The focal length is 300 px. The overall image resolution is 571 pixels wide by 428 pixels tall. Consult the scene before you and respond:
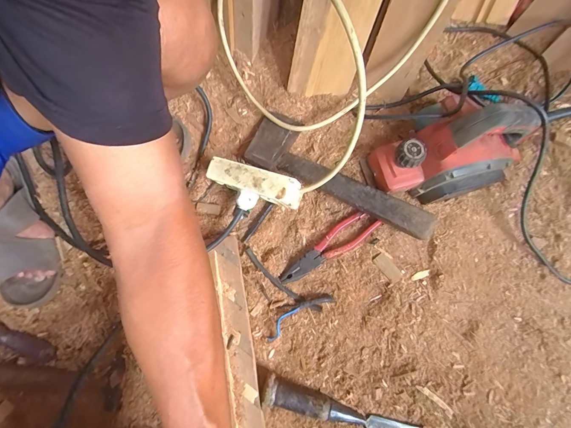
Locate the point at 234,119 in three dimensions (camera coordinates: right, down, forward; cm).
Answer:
(-9.7, -18.0, 57.5)

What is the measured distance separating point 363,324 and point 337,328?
0.138 feet

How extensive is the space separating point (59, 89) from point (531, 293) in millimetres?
659

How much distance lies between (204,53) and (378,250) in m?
0.387

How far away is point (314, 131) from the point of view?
0.564 m

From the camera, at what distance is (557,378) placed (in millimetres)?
469

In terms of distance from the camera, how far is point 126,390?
47.4cm

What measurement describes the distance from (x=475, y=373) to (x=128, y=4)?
617mm

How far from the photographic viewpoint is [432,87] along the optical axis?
59.1cm

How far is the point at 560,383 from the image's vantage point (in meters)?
0.468

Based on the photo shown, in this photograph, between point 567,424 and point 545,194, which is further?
point 545,194

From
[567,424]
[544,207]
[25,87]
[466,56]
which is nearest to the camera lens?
[25,87]

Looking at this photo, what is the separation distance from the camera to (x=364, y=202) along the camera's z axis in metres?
0.495

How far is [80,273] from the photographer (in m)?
0.514

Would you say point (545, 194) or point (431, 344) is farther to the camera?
point (545, 194)

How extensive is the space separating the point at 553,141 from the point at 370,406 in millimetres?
579

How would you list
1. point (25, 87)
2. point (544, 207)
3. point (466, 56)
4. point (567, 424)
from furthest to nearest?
point (466, 56) > point (544, 207) > point (567, 424) > point (25, 87)

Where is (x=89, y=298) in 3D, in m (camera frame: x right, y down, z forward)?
(-0.331, 0.143, 0.511)

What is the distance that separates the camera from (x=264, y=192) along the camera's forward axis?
1.511ft

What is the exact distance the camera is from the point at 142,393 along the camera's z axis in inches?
18.87

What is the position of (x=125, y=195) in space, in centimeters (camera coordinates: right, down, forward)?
(-11.9, -1.4, 22.6)

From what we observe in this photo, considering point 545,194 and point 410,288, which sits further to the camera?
point 545,194

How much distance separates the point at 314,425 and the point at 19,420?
45.6cm
